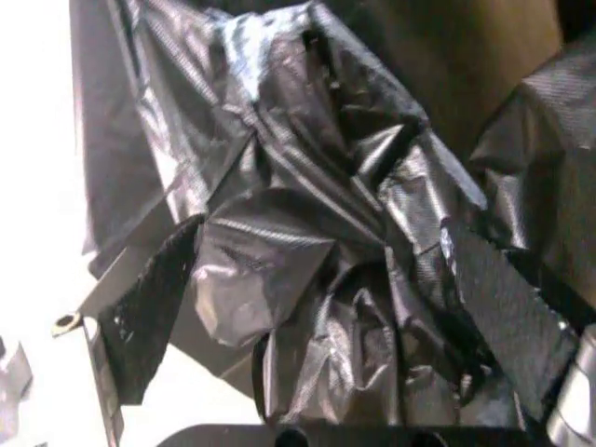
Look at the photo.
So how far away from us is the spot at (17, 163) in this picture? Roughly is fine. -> Its depth is about 17 cm.
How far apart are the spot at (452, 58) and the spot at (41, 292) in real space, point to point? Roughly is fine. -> That's roughly 29 cm.
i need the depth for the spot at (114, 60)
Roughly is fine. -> I'd say 15 cm.
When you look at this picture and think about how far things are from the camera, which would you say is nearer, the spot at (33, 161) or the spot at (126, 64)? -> The spot at (126, 64) is closer to the camera.
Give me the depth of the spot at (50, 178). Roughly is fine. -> Roughly 18 cm from the viewpoint.
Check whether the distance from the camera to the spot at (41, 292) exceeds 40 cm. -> no
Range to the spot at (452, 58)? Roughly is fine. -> 19 cm or so.
